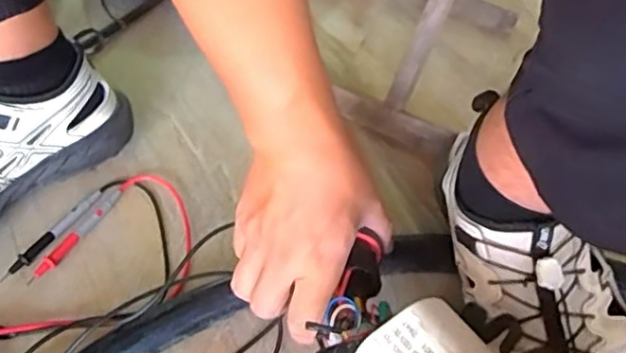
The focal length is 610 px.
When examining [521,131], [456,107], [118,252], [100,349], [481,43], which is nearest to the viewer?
[521,131]

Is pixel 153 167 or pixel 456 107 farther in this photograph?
pixel 456 107

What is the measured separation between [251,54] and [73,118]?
244 millimetres

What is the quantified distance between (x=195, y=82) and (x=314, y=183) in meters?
0.312

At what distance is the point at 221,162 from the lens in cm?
57.5

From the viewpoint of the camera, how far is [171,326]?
0.450 metres

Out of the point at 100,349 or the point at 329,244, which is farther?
the point at 100,349

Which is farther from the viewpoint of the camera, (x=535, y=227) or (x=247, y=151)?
(x=247, y=151)

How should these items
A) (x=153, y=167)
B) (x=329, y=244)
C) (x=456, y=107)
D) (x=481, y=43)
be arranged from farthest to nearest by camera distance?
(x=481, y=43) > (x=456, y=107) > (x=153, y=167) > (x=329, y=244)

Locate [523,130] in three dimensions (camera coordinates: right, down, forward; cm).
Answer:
(10.7, -2.4, 32.7)

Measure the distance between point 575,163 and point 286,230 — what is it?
0.560 feet

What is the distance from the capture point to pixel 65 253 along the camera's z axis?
19.80 inches

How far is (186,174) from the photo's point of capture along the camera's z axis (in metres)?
0.567

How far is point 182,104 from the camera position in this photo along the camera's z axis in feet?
2.037

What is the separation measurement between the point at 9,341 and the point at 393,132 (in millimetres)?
379

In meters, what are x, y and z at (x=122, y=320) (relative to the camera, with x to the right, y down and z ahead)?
(-0.138, 0.104, 0.439)

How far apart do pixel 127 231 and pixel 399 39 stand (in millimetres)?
386

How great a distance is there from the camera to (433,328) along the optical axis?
13.90 inches

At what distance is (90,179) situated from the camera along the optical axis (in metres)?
0.548

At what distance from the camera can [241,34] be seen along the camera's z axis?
32.0cm

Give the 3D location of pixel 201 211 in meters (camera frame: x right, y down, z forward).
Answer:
(-0.100, 0.031, 0.543)

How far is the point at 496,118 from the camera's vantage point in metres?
0.389

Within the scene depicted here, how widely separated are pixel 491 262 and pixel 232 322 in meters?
0.198
